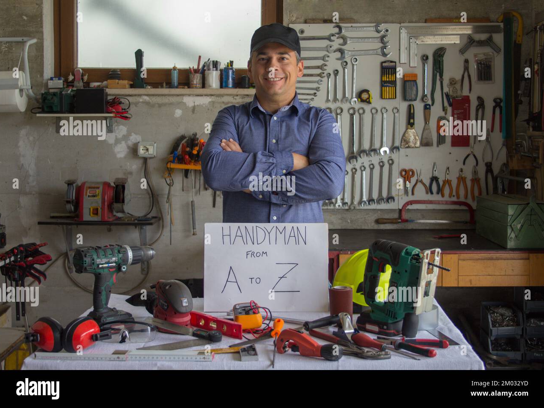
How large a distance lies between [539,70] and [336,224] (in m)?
1.81

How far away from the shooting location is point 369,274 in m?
1.75

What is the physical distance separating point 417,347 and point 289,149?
3.53 feet

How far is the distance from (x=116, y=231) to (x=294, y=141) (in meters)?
2.30

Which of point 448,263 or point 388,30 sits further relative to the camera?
point 388,30

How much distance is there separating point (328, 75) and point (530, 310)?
221 centimetres

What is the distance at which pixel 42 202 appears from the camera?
13.4 feet

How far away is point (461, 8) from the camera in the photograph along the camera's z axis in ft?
13.0

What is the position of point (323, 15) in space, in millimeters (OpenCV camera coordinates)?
(398, -1452, 3996)

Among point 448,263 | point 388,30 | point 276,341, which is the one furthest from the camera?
point 388,30

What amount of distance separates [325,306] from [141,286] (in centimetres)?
257

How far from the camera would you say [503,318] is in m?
3.51

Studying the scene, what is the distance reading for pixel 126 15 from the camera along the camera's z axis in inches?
161

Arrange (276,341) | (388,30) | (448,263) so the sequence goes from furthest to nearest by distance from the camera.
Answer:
(388,30) > (448,263) > (276,341)

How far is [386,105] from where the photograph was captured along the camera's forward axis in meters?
4.02

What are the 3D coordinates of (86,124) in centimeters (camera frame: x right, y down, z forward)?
(-144, -62, 402)

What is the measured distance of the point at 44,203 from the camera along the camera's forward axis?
409 centimetres

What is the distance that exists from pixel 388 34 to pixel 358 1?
13.4 inches

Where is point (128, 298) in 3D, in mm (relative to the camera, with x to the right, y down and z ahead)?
(-551, 364, 1986)

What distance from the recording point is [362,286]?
185 centimetres

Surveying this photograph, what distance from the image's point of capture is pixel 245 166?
208cm

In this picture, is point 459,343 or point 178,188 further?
point 178,188

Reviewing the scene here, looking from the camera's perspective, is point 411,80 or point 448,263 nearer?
point 448,263
